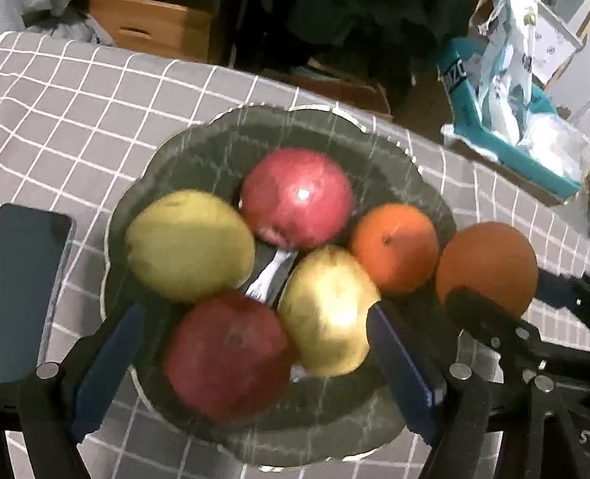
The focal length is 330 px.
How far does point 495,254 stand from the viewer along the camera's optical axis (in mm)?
140

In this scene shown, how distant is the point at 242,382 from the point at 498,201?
325mm

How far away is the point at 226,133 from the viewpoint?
25.1cm

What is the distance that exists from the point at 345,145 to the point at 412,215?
0.08 metres

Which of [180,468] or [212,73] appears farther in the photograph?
[212,73]

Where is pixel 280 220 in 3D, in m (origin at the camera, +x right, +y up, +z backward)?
(-0.009, 0.011, -0.198)

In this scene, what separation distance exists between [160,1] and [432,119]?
62.8cm

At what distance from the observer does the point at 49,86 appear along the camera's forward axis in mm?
223

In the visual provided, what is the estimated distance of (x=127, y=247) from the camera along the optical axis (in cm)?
16.6

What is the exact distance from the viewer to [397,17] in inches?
17.74

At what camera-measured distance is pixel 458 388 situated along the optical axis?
0.229 ft

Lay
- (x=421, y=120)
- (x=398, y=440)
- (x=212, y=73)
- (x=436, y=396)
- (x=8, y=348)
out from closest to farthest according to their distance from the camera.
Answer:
1. (x=436, y=396)
2. (x=8, y=348)
3. (x=398, y=440)
4. (x=212, y=73)
5. (x=421, y=120)

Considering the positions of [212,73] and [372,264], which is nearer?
[372,264]

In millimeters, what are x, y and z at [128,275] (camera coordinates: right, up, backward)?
(-94, -22, -169)

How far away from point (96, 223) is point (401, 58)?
28.15 inches

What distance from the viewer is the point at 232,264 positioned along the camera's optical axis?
18.6 cm

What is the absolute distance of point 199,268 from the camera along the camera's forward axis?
17.2 centimetres

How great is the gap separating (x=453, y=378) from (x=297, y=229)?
5.53 inches

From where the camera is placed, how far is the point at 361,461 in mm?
198

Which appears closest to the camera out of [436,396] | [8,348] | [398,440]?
[436,396]

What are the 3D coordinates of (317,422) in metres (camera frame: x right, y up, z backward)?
(0.019, -0.130, -0.207)

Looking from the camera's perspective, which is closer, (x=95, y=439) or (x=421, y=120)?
(x=95, y=439)

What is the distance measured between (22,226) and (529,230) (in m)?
0.52
